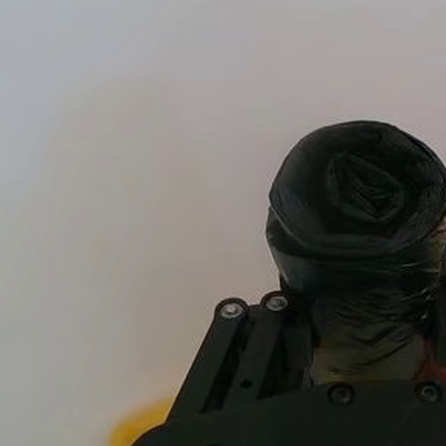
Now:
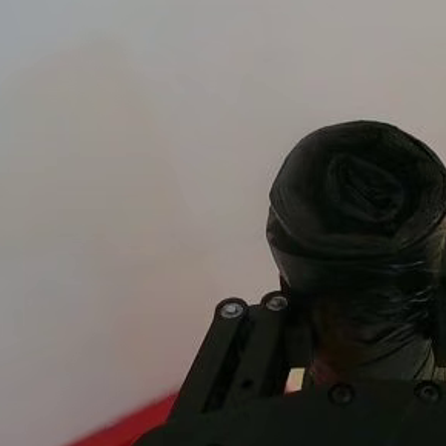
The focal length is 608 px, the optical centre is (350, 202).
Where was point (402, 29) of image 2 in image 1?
out of view
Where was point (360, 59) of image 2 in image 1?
out of view
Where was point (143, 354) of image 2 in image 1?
out of view
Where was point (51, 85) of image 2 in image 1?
out of view
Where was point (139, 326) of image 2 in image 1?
out of view
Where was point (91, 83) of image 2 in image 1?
out of view
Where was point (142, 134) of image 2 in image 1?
out of view
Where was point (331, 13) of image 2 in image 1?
out of view
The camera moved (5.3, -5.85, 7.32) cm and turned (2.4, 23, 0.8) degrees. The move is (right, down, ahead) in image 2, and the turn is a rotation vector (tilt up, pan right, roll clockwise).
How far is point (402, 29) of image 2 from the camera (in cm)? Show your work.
Same point in image 1: out of view, so can't triangulate
Depth ≈ 40.4 cm
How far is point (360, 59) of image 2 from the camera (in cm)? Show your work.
Same point in image 1: out of view, so can't triangulate
Depth ≈ 38.9 cm
